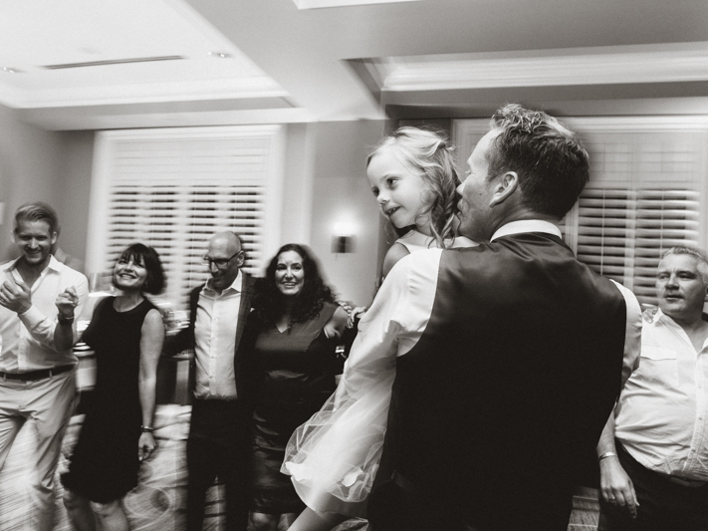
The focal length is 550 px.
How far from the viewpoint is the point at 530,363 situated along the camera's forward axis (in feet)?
3.02

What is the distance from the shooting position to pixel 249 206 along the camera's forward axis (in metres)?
6.75

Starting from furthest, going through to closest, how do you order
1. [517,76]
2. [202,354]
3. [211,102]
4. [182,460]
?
1. [211,102]
2. [517,76]
3. [182,460]
4. [202,354]

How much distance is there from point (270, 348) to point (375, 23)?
7.87ft

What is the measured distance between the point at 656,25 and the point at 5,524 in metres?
5.14

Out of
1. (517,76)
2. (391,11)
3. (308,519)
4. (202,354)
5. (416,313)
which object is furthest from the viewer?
(517,76)

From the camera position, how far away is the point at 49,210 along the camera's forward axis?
3.04 m

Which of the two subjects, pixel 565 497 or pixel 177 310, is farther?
pixel 177 310

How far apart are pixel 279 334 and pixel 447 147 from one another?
1.46 metres

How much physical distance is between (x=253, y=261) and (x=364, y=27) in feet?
11.4

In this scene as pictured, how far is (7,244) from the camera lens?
265 inches

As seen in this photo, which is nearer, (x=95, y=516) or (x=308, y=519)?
(x=308, y=519)

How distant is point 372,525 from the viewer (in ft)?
3.28

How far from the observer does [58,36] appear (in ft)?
16.6

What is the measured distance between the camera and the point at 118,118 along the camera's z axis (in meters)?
6.56

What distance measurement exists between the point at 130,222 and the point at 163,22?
126 inches

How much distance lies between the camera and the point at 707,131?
5.30 metres

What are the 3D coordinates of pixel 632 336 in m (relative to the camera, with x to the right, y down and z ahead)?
(0.52, 0.13, 1.02)

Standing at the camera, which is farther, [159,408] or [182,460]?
[159,408]

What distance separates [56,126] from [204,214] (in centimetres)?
215

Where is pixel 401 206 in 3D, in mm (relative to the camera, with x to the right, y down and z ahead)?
(133, -162, 1522)

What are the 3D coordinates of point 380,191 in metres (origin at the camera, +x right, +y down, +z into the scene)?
(0.08, -0.21, 1.55)

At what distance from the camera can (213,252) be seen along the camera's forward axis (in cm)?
302
